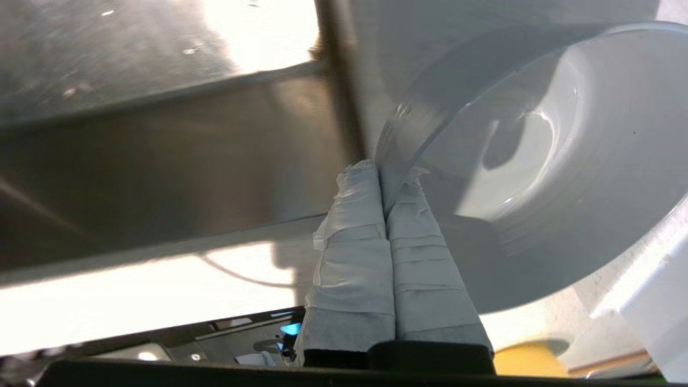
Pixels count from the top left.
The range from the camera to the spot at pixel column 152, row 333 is 331 millimeters.
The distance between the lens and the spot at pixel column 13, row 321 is 278 millimeters.
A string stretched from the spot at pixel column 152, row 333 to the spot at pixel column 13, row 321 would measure 103 millimeters.
